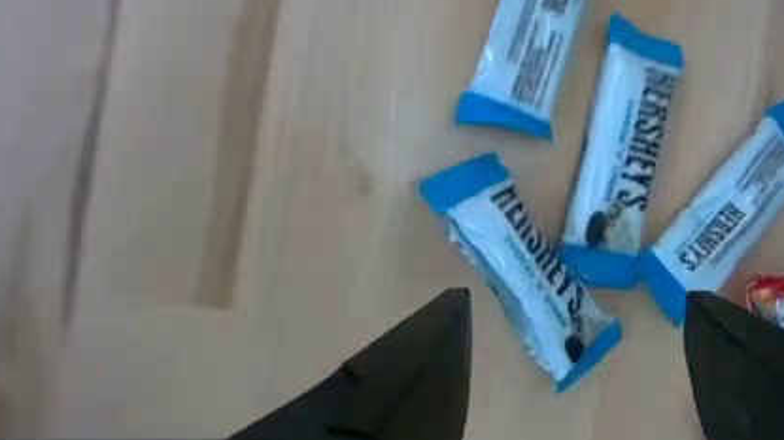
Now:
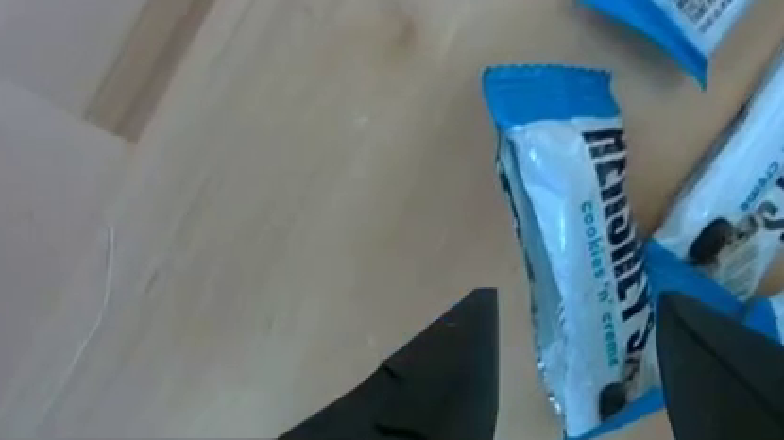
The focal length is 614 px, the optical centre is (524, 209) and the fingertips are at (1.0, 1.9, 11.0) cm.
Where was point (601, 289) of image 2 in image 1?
[537, 283]
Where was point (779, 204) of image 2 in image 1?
[629, 189]
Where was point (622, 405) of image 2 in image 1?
[582, 348]
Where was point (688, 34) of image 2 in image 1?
[532, 113]
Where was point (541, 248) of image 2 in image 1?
[493, 273]
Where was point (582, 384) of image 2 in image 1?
[553, 346]
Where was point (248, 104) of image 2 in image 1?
[288, 257]
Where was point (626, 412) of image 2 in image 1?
[589, 353]
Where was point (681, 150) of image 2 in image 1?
[557, 181]
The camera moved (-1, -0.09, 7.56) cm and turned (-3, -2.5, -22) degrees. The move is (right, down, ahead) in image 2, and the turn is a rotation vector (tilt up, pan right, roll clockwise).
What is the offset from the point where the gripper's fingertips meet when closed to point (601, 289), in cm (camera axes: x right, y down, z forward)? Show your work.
Same point in image 1: (537, 283)
Lens distortion: small
Without the rotation = (537, 283) rotated by (3, 2.5, 22) degrees = (541, 256)
Disparity in x = 541 − 601 = -60 px
Pixels from centre = 541 − 524 = 17 px
Depth = (focal length × move right − pixels from centre × move ahead) / disparity = (614 × (-1) − 17 × 7.56) / (-60) = (-614 − 128.52) / (-60) = -742.52 / (-60) = 12.4 cm
Right of the camera = (x − centre x) × depth / focal length = (601 − 524) × 12.4 / 614 = 1.6 cm
Down from the camera = (y − centre y) × depth / focal length = (289 − 209) × 12.4 / 614 = 1.6 cm
Offset = (right, down, depth) − fingertips = (1.6, 1.6, 12.4) − (1.0, 1.9, 11.0) = (0.6, -0.3, 1.4) cm
Between the fingers? maybe
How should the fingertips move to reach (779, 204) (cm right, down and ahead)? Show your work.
Same point in image 1: (629, 189)
Lens distortion: small
Without the rotation = (629, 189) rotated by (3, 2.5, 22) degrees = (662, 204)
Disparity in x = 662 − 779 = -117 px
Pixels from centre = 662 − 524 = 138 px
Depth = (focal length × move right − pixels from centre × move ahead) / disparity = (614 × (-1) − 138 × 7.56) / (-117) = (-614 − 1043.28) / (-117) = -1657.28 / (-117) = 14.2 cm
Right of the camera = (x − centre x) × depth / focal length = (779 − 524) × 14.2 / 614 = 5.9 cm
Down from the camera = (y − centre y) × depth / focal length = (204 − 209) × 14.2 / 614 = -0.1 cm
Offset = (right, down, depth) − fingertips = (5.9, -0.1, 14.2) − (1.0, 1.9, 11.0) = (4.9, -2.0, 3.2) cm
Between the fingers? no
